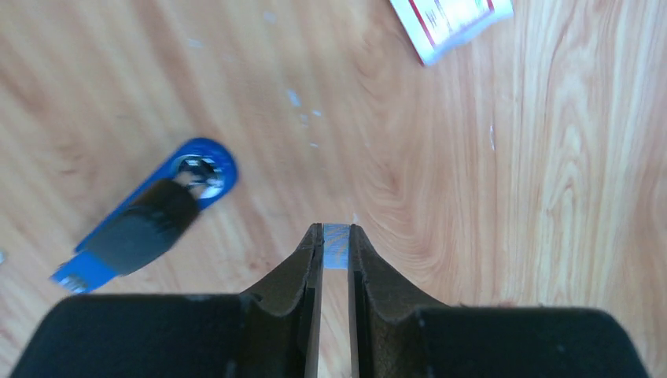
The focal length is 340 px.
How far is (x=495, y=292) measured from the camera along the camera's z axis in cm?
22.7

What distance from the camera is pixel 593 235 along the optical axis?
19.5 cm

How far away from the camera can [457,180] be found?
18.7 centimetres

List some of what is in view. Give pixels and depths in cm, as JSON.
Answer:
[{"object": "blue stapler", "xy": [150, 213], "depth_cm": 14.5}]

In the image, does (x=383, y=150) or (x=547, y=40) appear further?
(x=383, y=150)

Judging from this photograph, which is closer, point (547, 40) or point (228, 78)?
point (547, 40)

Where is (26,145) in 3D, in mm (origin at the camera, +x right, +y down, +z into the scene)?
(-193, -29, 207)

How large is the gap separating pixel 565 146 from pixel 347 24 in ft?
0.404

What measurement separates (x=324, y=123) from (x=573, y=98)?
119 mm

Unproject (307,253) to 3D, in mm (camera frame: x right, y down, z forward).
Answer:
(-10, 19, 106)

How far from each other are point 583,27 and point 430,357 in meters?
0.167

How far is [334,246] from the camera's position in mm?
139

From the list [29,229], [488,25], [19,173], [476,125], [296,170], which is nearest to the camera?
[488,25]

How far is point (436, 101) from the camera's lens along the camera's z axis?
0.543ft

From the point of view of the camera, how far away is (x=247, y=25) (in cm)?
15.7

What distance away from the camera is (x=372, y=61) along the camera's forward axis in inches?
6.26

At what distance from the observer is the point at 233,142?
0.190m

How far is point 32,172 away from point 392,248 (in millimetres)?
237
